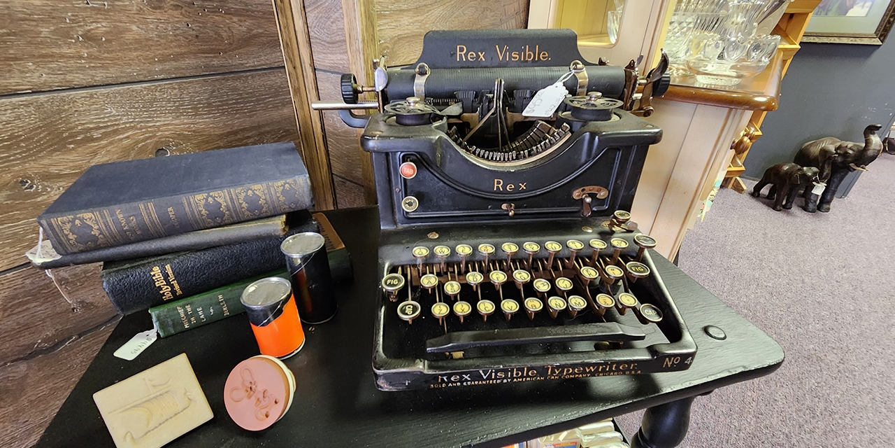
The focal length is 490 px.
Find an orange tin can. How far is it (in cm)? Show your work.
Position in the image: (274, 316)
Edges: (261, 280), (287, 357)
Size in pixels = sqrt((287 - 261)**2 + (357 - 280)**2) = 81 px
True size ~ 6.6 cm
Distance = focal length * true size / size in pixels = 490 * 6.6 / 81 = 39.9 cm
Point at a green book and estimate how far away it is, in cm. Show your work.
Position in the image: (203, 306)
Edges: (155, 326), (287, 274)
Size in pixels = sqrt((287 - 155)**2 + (326 - 274)**2) = 142 px
True size ~ 13.2 cm
Distance = focal length * true size / size in pixels = 490 * 13.2 / 142 = 45.5 cm
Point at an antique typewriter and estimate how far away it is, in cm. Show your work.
Position in the image: (513, 215)
Edges: (473, 32), (548, 376)
Size in pixels = sqrt((548 - 473)**2 + (376 - 32)**2) = 352 px
True size ~ 33.1 cm
Distance = focal length * true size / size in pixels = 490 * 33.1 / 352 = 46.1 cm
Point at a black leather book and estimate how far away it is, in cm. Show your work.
Position in the image: (175, 196)
Edges: (38, 220), (306, 172)
Size in pixels = sqrt((306 - 38)**2 + (220 - 172)**2) = 272 px
True size ~ 24.3 cm
Distance = focal length * true size / size in pixels = 490 * 24.3 / 272 = 43.8 cm
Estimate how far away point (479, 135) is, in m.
0.542
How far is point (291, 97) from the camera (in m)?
0.654
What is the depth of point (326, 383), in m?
0.403
